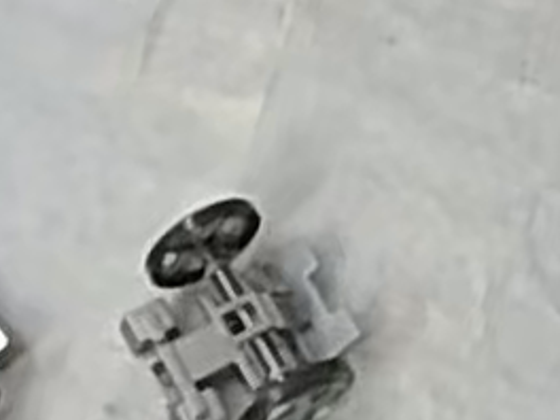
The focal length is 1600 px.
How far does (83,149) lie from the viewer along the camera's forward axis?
0.38 m

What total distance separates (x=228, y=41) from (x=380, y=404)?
0.10m

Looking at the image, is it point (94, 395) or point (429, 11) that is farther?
point (429, 11)

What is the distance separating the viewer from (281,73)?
386mm

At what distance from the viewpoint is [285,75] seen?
0.39 meters

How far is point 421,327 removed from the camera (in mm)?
358

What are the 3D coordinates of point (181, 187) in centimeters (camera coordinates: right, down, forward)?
(-2.3, -0.5, 37.5)

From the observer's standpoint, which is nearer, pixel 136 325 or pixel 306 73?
pixel 136 325

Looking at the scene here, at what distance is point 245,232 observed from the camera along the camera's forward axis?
0.36m

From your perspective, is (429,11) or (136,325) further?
(429,11)

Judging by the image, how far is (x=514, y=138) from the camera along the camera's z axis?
377 millimetres

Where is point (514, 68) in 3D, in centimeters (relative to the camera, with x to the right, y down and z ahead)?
(5.6, -3.4, 38.4)

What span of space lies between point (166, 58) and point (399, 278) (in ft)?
0.26

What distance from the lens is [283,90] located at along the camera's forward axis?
1.259 ft

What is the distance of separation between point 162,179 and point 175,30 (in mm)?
39

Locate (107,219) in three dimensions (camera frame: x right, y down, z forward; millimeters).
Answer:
(-40, 2, 372)

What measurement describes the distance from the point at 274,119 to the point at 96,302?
0.202 ft

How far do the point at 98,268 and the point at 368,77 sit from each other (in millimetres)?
79

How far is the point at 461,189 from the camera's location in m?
0.37

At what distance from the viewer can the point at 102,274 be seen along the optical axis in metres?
0.37
